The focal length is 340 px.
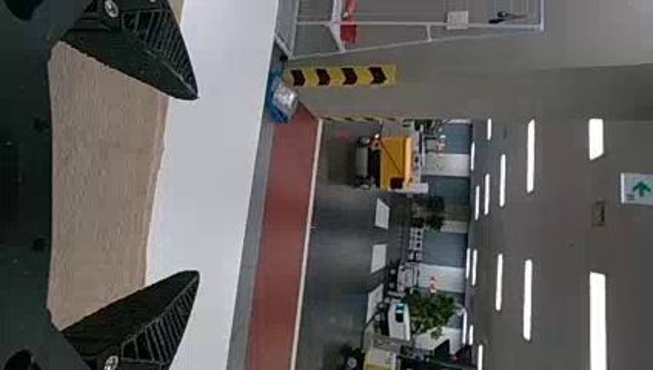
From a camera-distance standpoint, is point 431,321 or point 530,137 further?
point 431,321

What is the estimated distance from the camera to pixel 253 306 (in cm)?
227.1

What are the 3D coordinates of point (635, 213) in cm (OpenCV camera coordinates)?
(253.3, 24.9, 276.5)

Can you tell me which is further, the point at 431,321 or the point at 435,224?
the point at 435,224

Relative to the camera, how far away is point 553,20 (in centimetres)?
188.6

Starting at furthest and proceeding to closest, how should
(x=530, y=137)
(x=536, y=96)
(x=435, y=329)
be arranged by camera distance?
(x=435, y=329) → (x=530, y=137) → (x=536, y=96)

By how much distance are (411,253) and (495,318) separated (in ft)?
22.885

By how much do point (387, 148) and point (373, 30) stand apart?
8.310ft

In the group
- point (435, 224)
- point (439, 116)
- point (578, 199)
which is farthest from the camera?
point (435, 224)

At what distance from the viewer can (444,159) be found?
48.122ft

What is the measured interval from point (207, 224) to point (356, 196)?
458.3cm

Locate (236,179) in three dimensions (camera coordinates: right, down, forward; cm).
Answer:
(-14.3, -0.6, 50.2)

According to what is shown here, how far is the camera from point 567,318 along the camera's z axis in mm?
3941

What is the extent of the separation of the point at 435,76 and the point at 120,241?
2076mm

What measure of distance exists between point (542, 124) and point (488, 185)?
4869mm

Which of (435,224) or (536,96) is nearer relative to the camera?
(536,96)

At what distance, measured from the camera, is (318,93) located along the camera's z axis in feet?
8.201

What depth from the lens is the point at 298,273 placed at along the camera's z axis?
9.846 feet

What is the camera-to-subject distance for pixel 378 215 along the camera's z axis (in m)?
6.952

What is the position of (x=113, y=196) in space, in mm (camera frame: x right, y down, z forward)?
(-200, 12, 304)

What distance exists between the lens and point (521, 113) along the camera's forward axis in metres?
2.462

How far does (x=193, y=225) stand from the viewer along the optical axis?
0.416m

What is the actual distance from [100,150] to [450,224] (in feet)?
51.252
